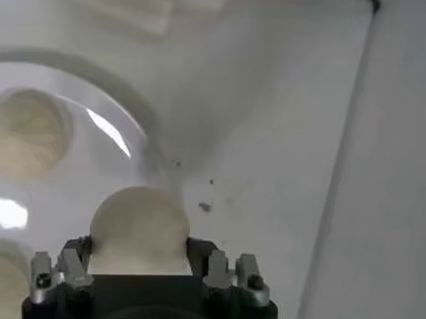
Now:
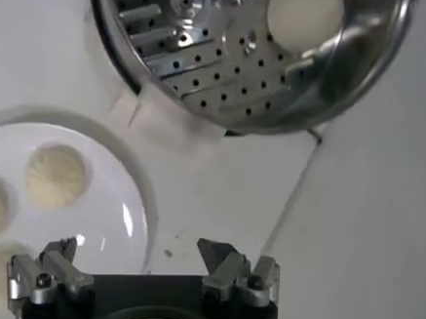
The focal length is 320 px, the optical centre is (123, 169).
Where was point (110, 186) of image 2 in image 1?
[101, 131]
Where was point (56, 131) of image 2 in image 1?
[3, 69]
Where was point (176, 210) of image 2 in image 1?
[202, 145]
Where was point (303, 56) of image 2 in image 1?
out of view
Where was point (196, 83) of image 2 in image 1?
out of view
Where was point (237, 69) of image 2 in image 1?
out of view
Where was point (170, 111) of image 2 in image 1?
out of view
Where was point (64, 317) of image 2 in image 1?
on the gripper
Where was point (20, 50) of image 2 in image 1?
out of view
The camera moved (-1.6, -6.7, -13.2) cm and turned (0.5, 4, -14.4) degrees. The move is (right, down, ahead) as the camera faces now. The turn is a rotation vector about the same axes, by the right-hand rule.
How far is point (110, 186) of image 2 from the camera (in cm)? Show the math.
Same point in image 1: (101, 131)
Lens distortion: small
With the camera's turn undone = (101, 131) rotated by (-0.5, -4, 14.4) degrees = (89, 126)
Disparity in y = 126 − 186 = -60 px
Pixels from centre = 126 − 169 = -43 px
Depth = (focal length × move down − pixels from centre × move ahead) ÷ disparity = (320 × (-6.7) − (-43) × (-13.2)) ÷ (-60) = (-2144 − 567.6) ÷ (-60) = -2711.6 ÷ (-60) = 45.2 cm
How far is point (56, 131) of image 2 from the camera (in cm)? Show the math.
Same point in image 1: (3, 69)
Lens distortion: small
With the camera's turn undone = (3, 69) rotated by (-0.5, -4, 14.4) degrees = (7, 39)
Disparity in y = 39 − 131 = -92 px
Pixels from centre = 39 − 169 = -130 px
Depth = (focal length × move down − pixels from centre × move ahead) ÷ disparity = (320 × (-6.7) − (-130) × (-13.2)) ÷ (-92) = (-2144 − 1716) ÷ (-92) = -3860 ÷ (-92) = 42.0 cm
